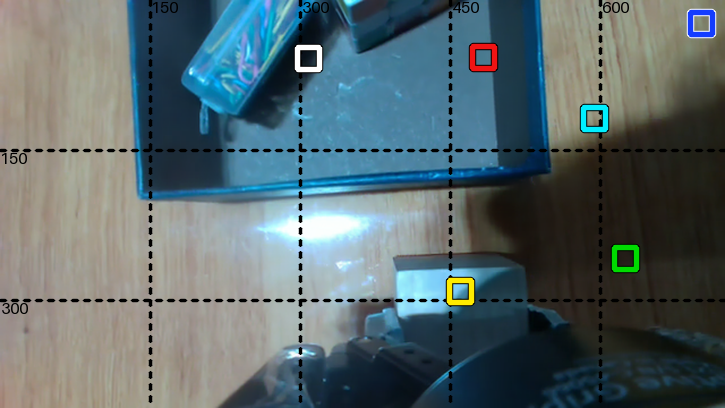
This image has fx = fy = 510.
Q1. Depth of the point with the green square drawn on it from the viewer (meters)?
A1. 0.247 metres

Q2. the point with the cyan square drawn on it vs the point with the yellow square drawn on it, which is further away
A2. the point with the cyan square drawn on it

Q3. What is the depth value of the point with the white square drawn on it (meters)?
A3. 0.251 metres

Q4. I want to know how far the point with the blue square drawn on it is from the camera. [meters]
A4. 0.247 metres

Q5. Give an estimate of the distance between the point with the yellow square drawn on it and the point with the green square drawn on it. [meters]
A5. 0.119 metres

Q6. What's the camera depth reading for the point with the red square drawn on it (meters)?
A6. 0.248 metres

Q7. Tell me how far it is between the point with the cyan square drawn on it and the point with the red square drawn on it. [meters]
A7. 0.061 metres

